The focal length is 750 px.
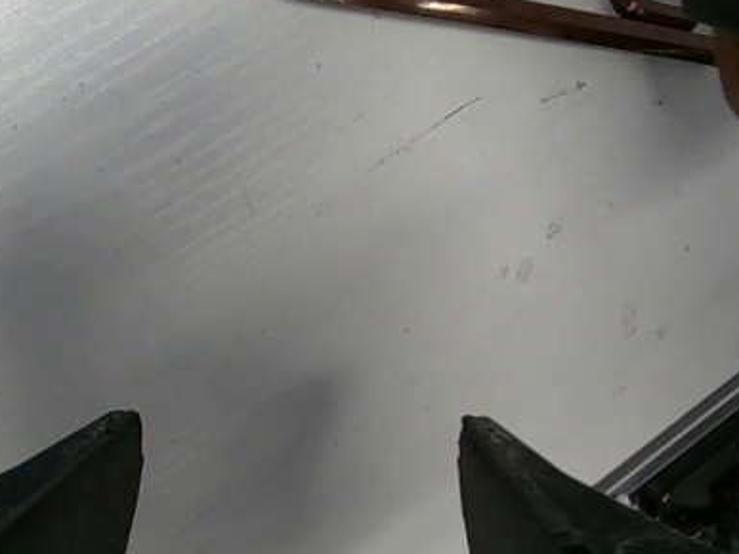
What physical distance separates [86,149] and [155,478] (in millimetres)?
88

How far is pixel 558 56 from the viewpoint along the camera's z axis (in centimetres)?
21.5

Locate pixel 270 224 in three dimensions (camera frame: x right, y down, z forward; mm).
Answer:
(-25, -13, 190)

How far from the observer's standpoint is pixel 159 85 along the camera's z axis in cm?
16.8

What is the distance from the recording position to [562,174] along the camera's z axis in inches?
9.00

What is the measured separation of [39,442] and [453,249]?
123mm

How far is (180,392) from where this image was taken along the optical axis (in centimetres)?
19.1

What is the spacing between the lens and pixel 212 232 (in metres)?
0.18

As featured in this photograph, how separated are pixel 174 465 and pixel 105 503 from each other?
0.08 meters

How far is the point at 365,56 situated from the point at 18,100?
8.1 cm

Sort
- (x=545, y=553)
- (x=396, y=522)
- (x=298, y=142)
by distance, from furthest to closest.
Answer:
1. (x=396, y=522)
2. (x=298, y=142)
3. (x=545, y=553)

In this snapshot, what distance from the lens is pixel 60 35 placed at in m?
0.16

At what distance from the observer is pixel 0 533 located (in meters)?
0.08

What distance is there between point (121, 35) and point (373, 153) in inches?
2.67

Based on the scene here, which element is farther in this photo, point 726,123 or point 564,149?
point 726,123

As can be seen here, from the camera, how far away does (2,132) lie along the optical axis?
156 millimetres

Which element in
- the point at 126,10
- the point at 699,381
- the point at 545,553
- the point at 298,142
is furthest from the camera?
the point at 699,381

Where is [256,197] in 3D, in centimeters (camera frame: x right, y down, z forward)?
(-2.8, -1.9, 18.6)

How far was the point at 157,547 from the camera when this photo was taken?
0.20 metres

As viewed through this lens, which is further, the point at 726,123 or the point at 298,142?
the point at 726,123

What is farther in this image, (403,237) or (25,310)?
(403,237)

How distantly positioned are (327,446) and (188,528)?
1.82 inches

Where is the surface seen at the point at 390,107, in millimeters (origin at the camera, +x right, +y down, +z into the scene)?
(5, -43, 196)
